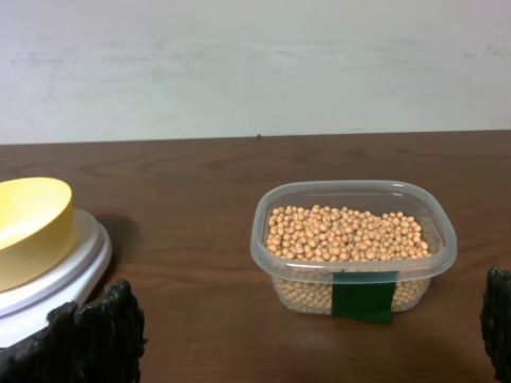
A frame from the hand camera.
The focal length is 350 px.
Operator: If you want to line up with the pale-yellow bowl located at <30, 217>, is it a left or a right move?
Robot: I'd say left.
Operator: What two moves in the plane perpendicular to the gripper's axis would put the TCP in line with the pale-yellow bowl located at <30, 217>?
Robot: Go 26.5 centimeters to the left and 9.1 centimeters down.
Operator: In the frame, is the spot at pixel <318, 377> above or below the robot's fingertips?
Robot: In the frame, the spot at pixel <318, 377> is below the robot's fingertips.
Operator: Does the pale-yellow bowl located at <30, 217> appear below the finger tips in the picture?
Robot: No.
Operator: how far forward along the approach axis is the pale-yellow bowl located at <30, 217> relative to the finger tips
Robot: Estimated 21.7 centimeters.
